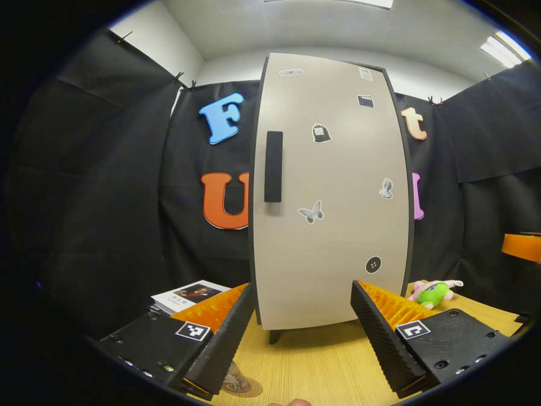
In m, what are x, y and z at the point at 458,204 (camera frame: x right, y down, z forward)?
(1.075, 0.019, 0.717)

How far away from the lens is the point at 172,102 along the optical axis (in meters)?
0.882

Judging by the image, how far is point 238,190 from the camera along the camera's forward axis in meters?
0.881

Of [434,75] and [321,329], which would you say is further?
[434,75]

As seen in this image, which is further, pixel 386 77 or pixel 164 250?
pixel 164 250

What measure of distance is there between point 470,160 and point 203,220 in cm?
146.8

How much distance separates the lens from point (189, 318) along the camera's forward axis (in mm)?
87

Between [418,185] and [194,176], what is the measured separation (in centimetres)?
116.9

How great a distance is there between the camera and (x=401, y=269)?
13.43 inches

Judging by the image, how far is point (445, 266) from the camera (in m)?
0.723

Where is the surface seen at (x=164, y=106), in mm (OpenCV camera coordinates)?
(-631, -592, 838)

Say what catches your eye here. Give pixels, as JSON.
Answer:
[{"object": "wood table", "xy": [315, 367]}]

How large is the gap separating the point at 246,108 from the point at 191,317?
1114mm

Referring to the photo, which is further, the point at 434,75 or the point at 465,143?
the point at 434,75

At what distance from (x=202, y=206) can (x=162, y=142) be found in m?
0.456

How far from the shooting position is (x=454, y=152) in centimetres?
72.4

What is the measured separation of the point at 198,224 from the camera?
2.913ft

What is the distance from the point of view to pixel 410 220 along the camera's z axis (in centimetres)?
35.1
